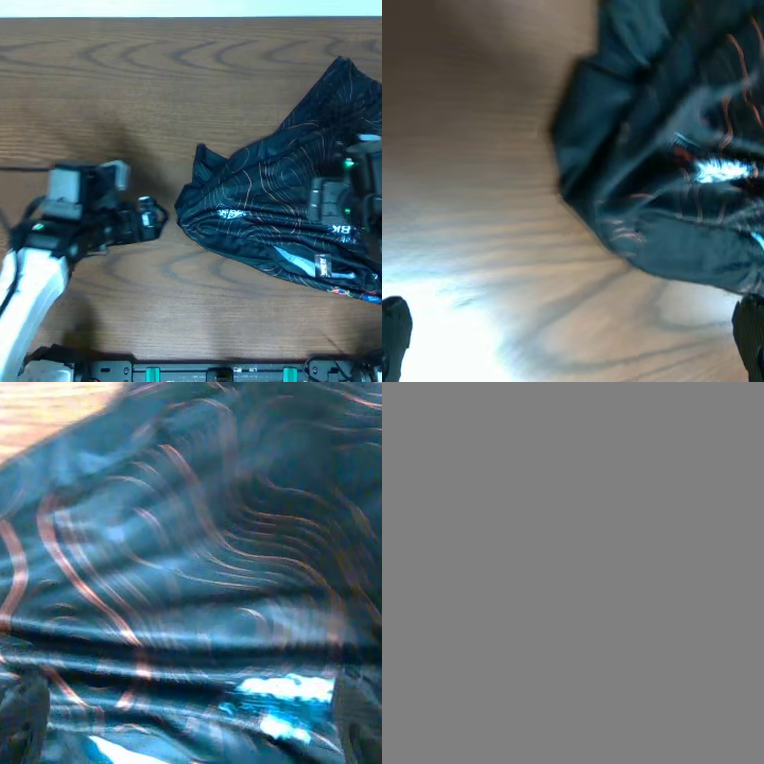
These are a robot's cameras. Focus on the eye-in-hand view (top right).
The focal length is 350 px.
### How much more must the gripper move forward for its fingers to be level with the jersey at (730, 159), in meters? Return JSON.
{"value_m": 0.180}

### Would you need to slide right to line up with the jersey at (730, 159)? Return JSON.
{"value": true}

